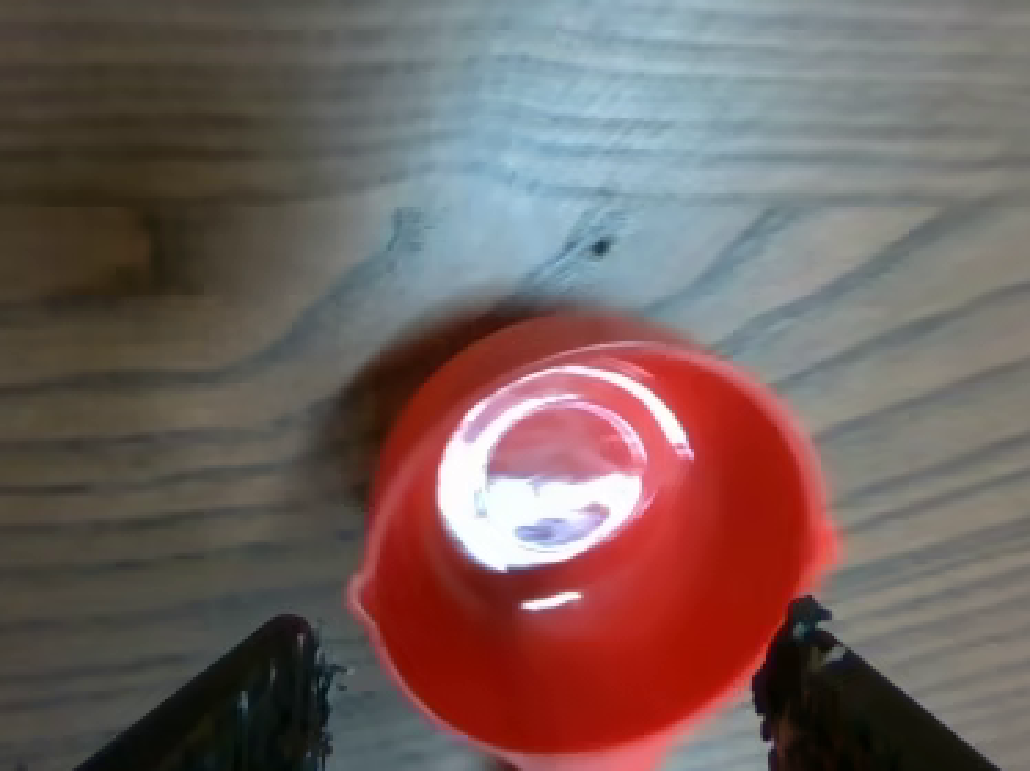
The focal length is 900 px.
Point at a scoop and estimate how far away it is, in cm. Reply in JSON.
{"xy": [601, 538], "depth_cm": 14.7}
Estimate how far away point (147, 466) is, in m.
0.136
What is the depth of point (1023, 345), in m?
0.166
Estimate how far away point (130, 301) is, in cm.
13.1
